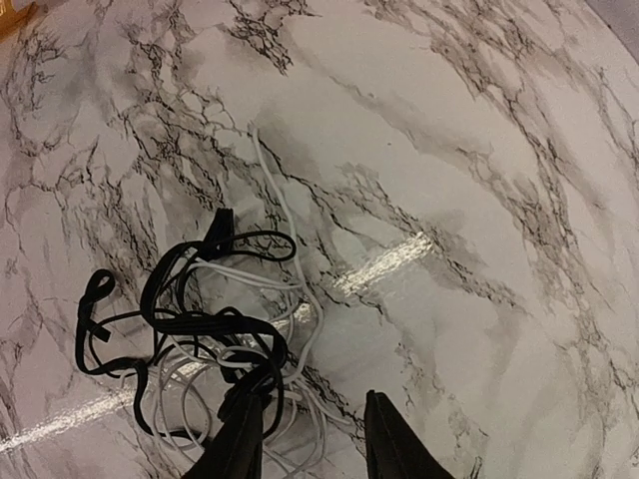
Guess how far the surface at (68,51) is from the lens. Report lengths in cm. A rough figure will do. 22
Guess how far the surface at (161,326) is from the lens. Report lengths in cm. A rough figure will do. 12
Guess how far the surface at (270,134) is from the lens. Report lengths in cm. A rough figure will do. 19
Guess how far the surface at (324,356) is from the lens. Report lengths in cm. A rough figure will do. 16
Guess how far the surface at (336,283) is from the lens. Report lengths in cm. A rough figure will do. 17
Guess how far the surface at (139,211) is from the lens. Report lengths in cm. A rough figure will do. 18
